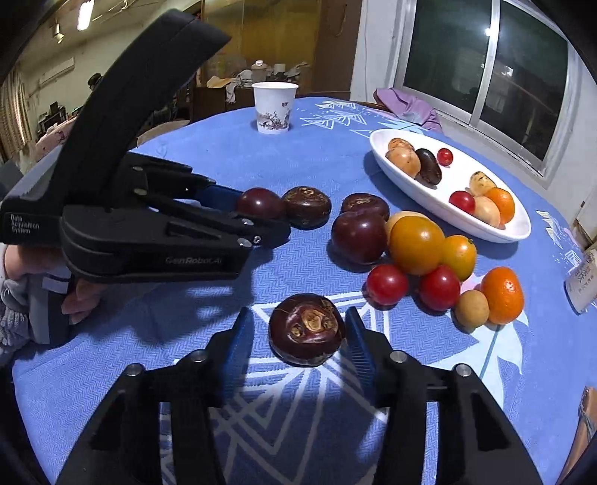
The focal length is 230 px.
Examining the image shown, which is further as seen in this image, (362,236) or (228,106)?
(228,106)

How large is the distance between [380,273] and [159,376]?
13.0cm

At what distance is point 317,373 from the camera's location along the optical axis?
0.11m

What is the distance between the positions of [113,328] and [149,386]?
0.09 meters

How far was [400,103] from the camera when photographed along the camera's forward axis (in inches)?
34.35

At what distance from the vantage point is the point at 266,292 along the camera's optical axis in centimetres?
14.7

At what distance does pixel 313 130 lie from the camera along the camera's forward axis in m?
0.36

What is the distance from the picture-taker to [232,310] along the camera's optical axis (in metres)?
0.14

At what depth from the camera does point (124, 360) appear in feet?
0.33

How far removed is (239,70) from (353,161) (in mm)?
1825

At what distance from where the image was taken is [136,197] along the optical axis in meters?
0.09

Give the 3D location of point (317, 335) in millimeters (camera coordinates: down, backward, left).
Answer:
(40, -108, -9)

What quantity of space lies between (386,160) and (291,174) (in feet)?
0.34

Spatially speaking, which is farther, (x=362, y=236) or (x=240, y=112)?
(x=240, y=112)

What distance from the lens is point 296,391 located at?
105mm

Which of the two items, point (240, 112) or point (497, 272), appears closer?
point (497, 272)

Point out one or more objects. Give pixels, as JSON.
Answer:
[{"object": "brown water chestnut", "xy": [306, 334]}]

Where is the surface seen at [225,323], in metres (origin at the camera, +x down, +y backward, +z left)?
(0.041, -0.129, 0.045)
